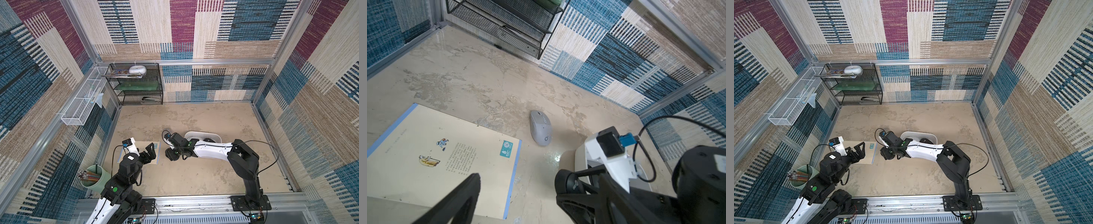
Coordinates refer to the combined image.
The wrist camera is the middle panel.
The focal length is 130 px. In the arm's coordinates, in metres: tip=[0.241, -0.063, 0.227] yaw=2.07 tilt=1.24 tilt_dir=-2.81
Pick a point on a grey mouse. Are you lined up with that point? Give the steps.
Grey mouse: pixel (541, 128)
Where the gripper would land if it went straight down: (491, 208)
Error right in the image: about 0.084 m
Error up in the image: about 0.171 m
Image right, in the arm's axes = (cos(yaw), sin(yaw)) = (cos(2.07), sin(2.07)) = (-0.479, 0.878)
Image up, in the arm's axes = (-sin(yaw), cos(yaw)) = (-0.878, -0.479)
Move = error right * image right + error up * image up = 0.084 * (-0.479, 0.878) + 0.171 * (-0.878, -0.479) = (-0.190, -0.008) m
New position = tip + move = (0.241, -0.063) + (-0.190, -0.008) = (0.051, -0.071) m
Distance to move = sqrt((-0.190)^2 + (-0.008)^2) = 0.190 m
Lined up (within 0.02 m)? 0.190 >= 0.02, so no
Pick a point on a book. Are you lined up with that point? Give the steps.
Book: pixel (444, 154)
Where the gripper would land if it went straight down: (491, 208)
Error right in the image: about -0.112 m
Error up in the image: about 0.077 m
Image right, in the arm's axes = (cos(yaw), sin(yaw)) = (cos(2.07), sin(2.07)) = (-0.479, 0.878)
Image up, in the arm's axes = (-sin(yaw), cos(yaw)) = (-0.878, -0.479)
Move = error right * image right + error up * image up = -0.112 * (-0.479, 0.878) + 0.077 * (-0.878, -0.479) = (-0.014, -0.135) m
New position = tip + move = (0.241, -0.063) + (-0.014, -0.135) = (0.227, -0.198) m
Distance to move = sqrt((-0.014)^2 + (-0.135)^2) = 0.136 m
Lined up (within 0.02 m)? 0.136 >= 0.02, so no
